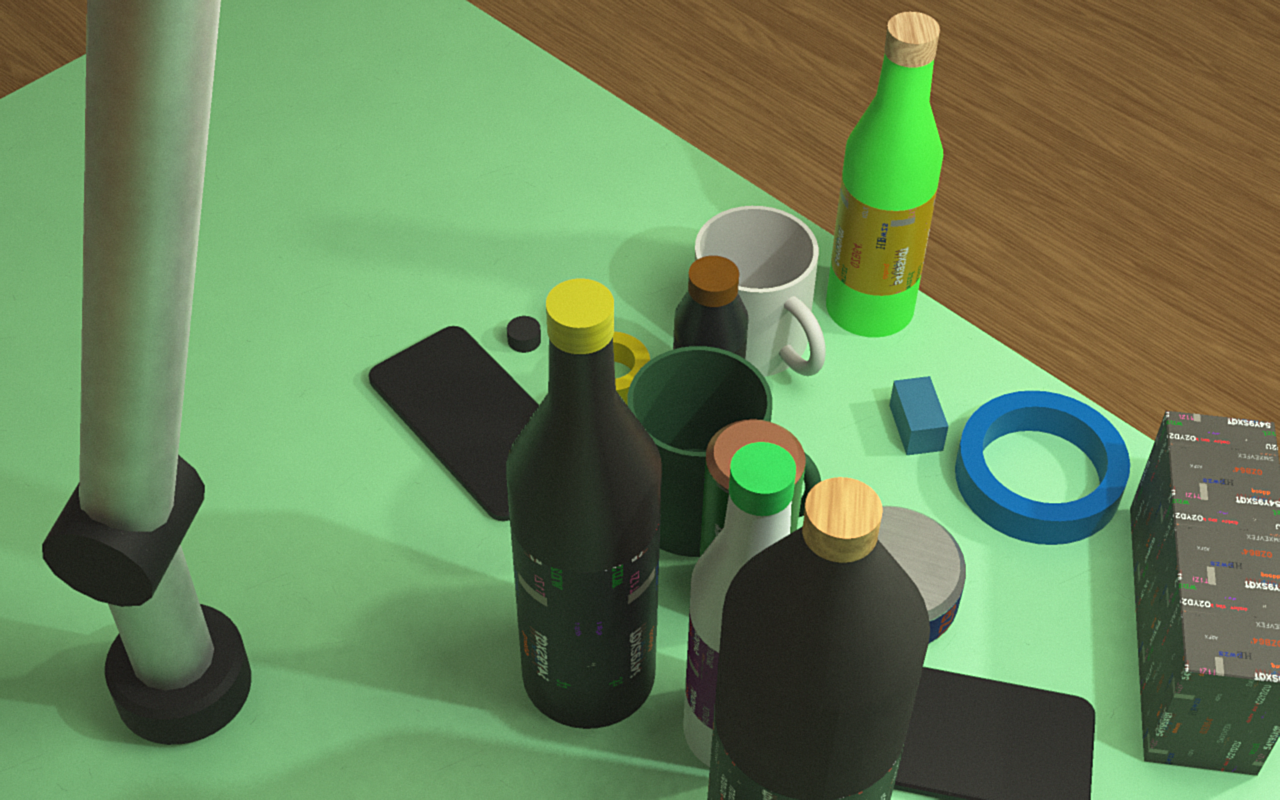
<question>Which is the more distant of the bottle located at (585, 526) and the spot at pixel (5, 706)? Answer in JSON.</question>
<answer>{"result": "spot at pixel (5, 706)"}</answer>
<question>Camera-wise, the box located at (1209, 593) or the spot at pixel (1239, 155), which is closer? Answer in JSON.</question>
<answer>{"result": "box located at (1209, 593)"}</answer>
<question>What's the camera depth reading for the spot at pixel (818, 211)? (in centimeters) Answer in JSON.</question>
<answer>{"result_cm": 222.9}</answer>
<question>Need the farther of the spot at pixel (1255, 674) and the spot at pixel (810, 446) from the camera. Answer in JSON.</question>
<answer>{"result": "spot at pixel (810, 446)"}</answer>
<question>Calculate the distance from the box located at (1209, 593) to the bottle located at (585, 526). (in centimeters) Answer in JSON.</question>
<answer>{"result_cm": 34.0}</answer>
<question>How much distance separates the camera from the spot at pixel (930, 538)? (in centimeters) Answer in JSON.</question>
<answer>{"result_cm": 101.5}</answer>
